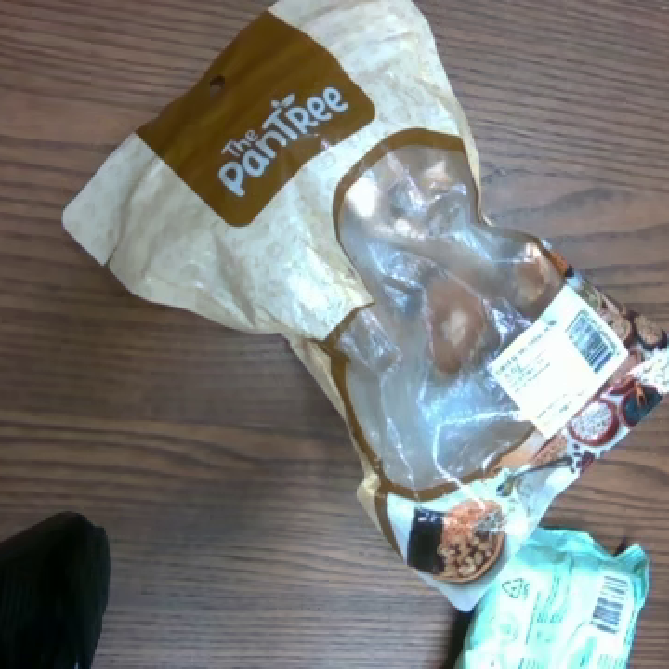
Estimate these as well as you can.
In the camera image, with column numbers increasing leftward, does the mint-green pack have a larger or smaller column number than the gripper? Answer: smaller
In a vertically flipped version of this photo, is the mint-green pack on the right or left? Answer: right
